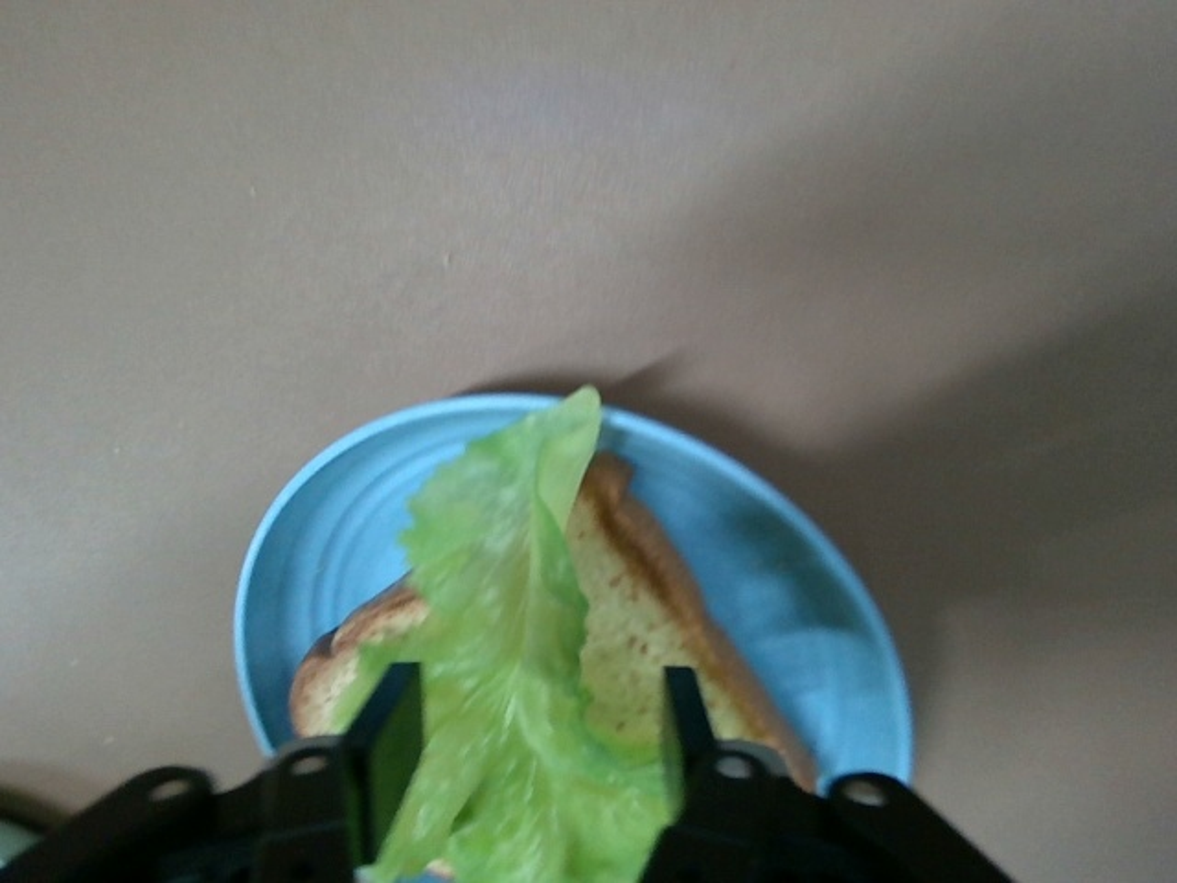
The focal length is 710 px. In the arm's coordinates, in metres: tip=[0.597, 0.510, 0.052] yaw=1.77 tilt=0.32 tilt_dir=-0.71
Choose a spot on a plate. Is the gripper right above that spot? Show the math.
Plate: pixel (782, 593)
Going straight down, the gripper lands at: (551, 692)
Error right in the image ~ 0.052 m
Error up in the image ~ 0.010 m
Image right, in the arm's axes = (cos(yaw), sin(yaw)) = (cos(1.77), sin(1.77)) = (-0.198, 0.980)
Image up, in the arm's axes = (-sin(yaw), cos(yaw)) = (-0.980, -0.198)
Move = error right * image right + error up * image up = 0.052 * (-0.198, 0.980) + 0.010 * (-0.980, -0.198) = (-0.020, 0.049) m
Goal = tip + move = (0.597, 0.510) + (-0.020, 0.049) = (0.577, 0.559) m
Distance to move = sqrt((-0.020)**2 + 0.049**2) = 0.053 m
Lined up (within 0.02 m)? 0.053 >= 0.02, so no
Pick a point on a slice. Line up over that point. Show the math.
Slice: pixel (648, 624)
Going straight down, the gripper lands at: (551, 692)
Error right in the image ~ 0.017 m
Error up in the image ~ 0.005 m
Image right, in the arm's axes = (cos(yaw), sin(yaw)) = (cos(1.77), sin(1.77)) = (-0.198, 0.980)
Image up, in the arm's axes = (-sin(yaw), cos(yaw)) = (-0.980, -0.198)
Move = error right * image right + error up * image up = 0.017 * (-0.198, 0.980) + 0.005 * (-0.980, -0.198) = (-0.008, 0.016) m
Goal = tip + move = (0.597, 0.510) + (-0.008, 0.016) = (0.589, 0.526) m
Distance to move = sqrt((-0.008)**2 + 0.016**2) = 0.018 m
Lined up to begin with (within 0.02 m)? 0.018 < 0.02, so yes
